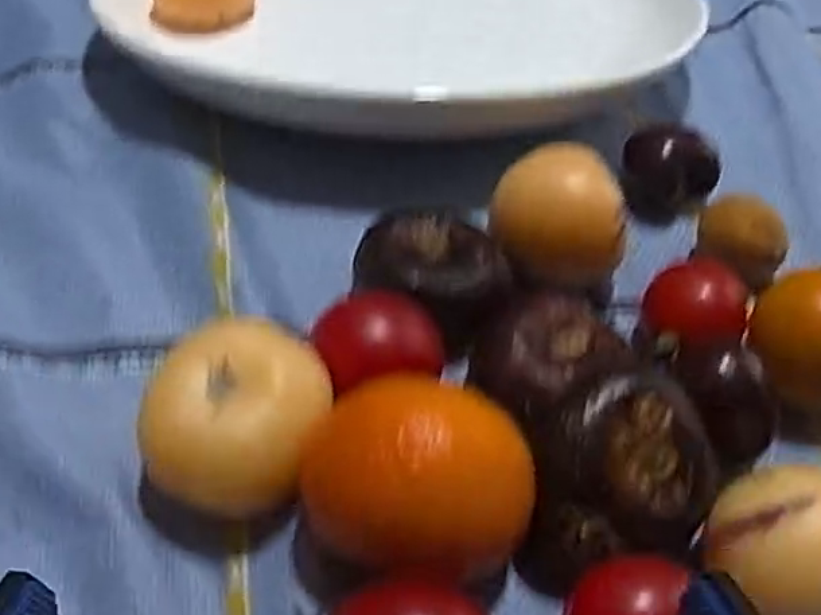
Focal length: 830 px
is the pale orange round fruit seen at (417, 479) thinner than 0.062 meters across
True or false?
true
In this image, which is closer: the white plate seen at (380, 30) or the tomato seen at (619, 612)? Reply in plain English.
Measured from the camera, the closer of the white plate seen at (380, 30) and the tomato seen at (619, 612) is the tomato.
how far away is the dark fruit seen at (440, 260) from the camera in this shot
Use metres. Reply in plain English.
The dark fruit seen at (440, 260) appears at a camera distance of 0.21 meters.
